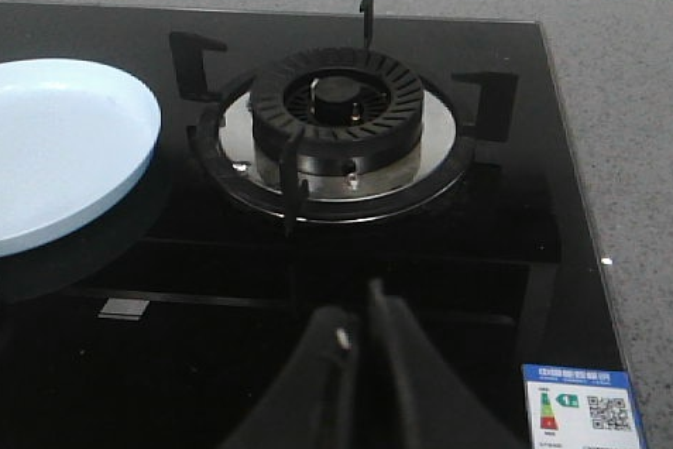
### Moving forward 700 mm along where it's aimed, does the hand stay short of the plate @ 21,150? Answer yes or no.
No

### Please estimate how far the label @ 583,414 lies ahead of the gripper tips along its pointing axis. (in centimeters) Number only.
14

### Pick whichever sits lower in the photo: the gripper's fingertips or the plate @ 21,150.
The gripper's fingertips

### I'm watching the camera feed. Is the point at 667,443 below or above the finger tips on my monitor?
Below

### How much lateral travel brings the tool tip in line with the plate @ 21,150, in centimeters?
left by 21

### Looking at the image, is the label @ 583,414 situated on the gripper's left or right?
right

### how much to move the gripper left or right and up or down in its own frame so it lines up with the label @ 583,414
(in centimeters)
right by 10 and down by 13

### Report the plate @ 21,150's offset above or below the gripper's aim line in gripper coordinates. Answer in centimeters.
down by 7

